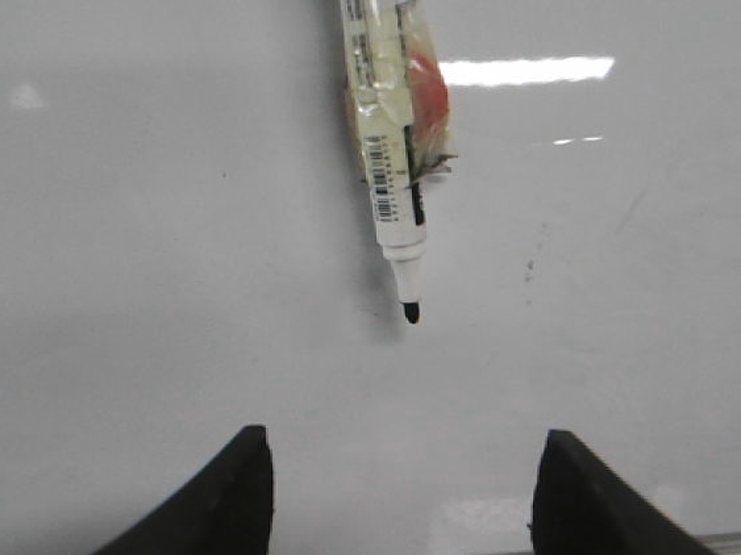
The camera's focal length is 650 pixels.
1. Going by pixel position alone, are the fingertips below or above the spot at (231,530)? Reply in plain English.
In the photo, the fingertips are above the spot at (231,530).
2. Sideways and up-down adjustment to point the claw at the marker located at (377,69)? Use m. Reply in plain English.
In the wrist camera view, aligning the jaws with the marker located at (377,69) takes a move of 0.006 m to the left and 0.066 m up.
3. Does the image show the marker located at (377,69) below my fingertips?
No.
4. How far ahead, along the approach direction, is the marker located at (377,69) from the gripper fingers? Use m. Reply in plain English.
Only counting the approach direction, the marker located at (377,69) is forward of the fingertip plane by 0.082 m.
